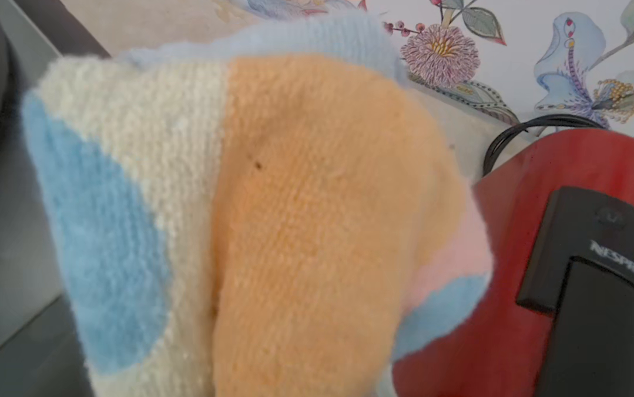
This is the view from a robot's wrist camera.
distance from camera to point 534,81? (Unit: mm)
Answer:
491 millimetres.
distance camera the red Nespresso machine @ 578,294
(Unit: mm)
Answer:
192 millimetres.
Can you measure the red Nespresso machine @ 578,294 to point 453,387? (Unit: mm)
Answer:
68 millimetres.
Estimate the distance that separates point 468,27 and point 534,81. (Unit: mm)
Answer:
102 millimetres.
